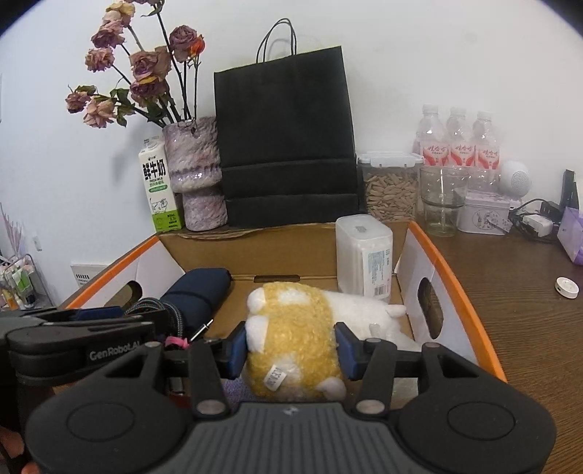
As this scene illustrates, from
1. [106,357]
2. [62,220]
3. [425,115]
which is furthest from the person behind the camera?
[62,220]

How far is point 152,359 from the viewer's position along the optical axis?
7.6 cm

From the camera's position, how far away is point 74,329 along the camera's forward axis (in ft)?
0.323

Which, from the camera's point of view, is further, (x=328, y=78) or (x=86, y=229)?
(x=86, y=229)

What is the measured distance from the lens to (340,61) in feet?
1.149

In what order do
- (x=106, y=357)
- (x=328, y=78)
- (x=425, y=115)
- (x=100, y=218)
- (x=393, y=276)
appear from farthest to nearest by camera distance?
(x=100, y=218) > (x=425, y=115) > (x=328, y=78) > (x=393, y=276) > (x=106, y=357)

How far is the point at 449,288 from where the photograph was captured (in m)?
0.175

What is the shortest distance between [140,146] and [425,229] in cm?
75.3

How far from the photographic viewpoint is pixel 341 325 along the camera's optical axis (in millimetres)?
128

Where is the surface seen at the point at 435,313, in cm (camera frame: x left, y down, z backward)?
(-11.4, 4.0, -19.3)

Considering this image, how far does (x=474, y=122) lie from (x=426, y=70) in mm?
148

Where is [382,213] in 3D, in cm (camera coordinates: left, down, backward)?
(-16.5, -9.1, -47.5)

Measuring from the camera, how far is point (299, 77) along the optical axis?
39.1cm

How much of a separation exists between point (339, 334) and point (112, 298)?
25.3 cm

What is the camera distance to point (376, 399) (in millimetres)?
59

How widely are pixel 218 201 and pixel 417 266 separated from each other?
44.8 centimetres

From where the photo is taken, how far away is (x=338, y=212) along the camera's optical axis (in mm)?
481

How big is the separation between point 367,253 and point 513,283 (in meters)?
0.229

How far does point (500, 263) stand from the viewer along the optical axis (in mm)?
315

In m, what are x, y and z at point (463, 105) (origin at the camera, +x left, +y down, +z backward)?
(-0.361, -0.335, -0.417)

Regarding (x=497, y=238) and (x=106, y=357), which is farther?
(x=497, y=238)

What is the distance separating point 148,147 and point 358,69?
19.79 inches

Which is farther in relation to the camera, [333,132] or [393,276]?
[333,132]
